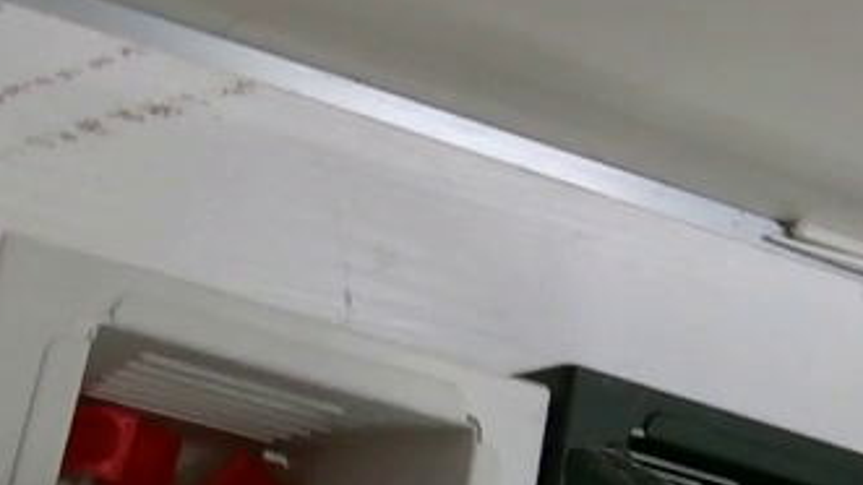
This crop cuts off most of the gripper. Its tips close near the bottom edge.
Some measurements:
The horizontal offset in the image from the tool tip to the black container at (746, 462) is 10.2 centimeters to the right.
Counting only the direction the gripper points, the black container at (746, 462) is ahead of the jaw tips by 3.7 centimeters.
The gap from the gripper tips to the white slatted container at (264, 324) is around 4.0 centimeters.
